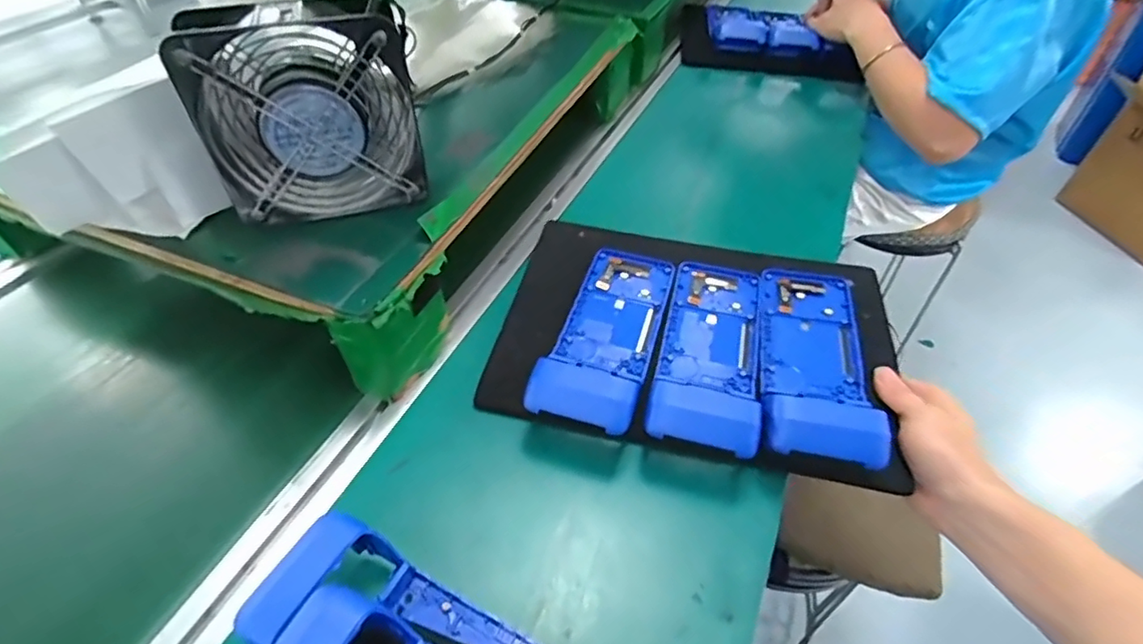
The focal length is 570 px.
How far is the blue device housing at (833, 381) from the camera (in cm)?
48.1
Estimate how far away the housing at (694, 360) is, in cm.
48.5
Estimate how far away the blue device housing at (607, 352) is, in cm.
49.3
